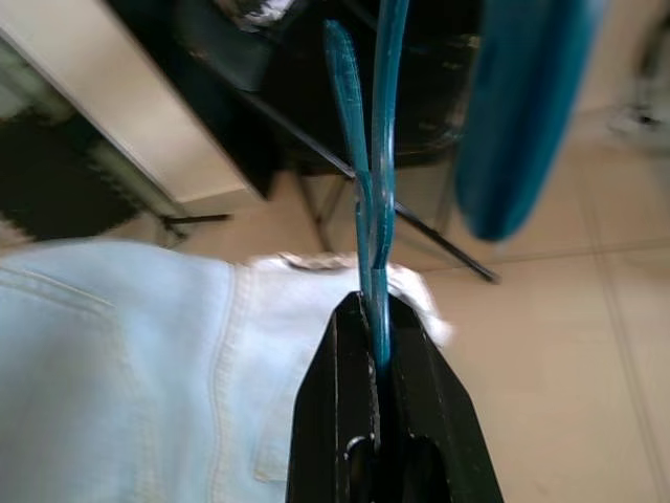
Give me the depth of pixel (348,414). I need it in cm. 6.6 centimetres or so.
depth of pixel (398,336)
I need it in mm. Close to 79 millimetres.
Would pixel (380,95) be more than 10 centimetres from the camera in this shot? no
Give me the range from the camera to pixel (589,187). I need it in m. It's about 0.913 metres away.
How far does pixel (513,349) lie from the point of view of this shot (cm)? I'd say 82.8 centimetres.
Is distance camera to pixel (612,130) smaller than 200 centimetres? yes
